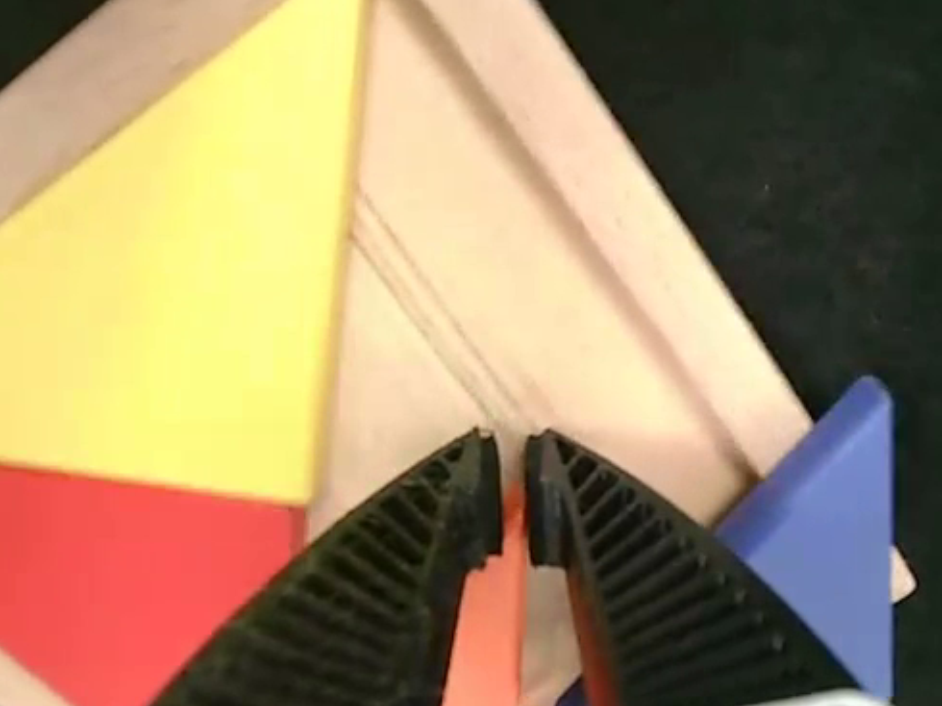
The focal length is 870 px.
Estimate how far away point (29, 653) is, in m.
0.128
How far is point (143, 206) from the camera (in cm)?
10.6
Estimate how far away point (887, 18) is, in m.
0.107
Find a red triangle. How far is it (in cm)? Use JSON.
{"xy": [100, 579], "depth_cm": 12.4}
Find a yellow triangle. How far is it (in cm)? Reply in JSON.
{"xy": [150, 310], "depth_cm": 11.0}
